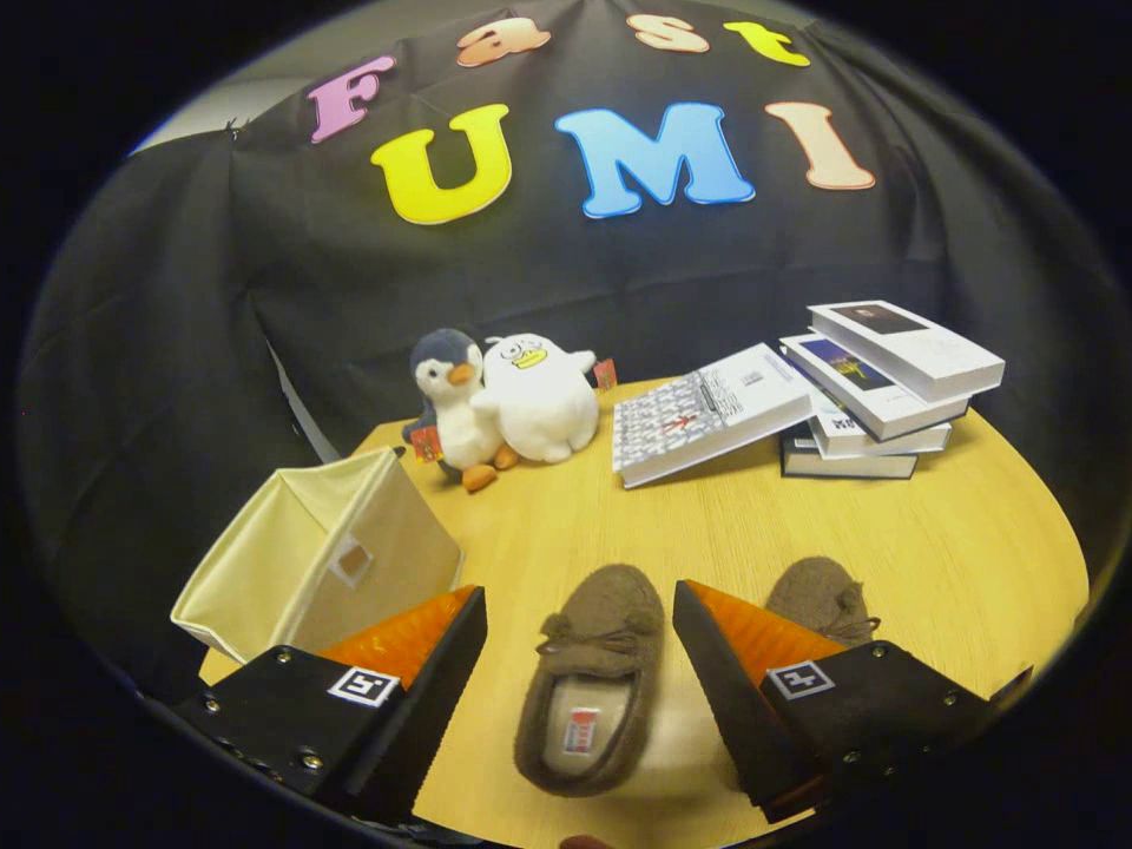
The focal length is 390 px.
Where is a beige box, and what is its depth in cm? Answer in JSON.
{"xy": [335, 552], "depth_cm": 22.8}
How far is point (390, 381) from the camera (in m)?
0.852
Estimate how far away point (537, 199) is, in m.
0.625
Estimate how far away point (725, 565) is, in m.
0.321
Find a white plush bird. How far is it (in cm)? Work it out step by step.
Position in the image: (539, 399)
Edges: (483, 382), (598, 415)
Span in pixels = √((598 - 483)² + (415 - 382)²) = 120 px
Real span ≈ 16.5 cm
Depth = focal length · real span / span in pixels = 390 · 16.5 / 120 = 53.6 cm
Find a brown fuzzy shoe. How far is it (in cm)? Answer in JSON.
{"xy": [612, 685], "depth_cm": 22.9}
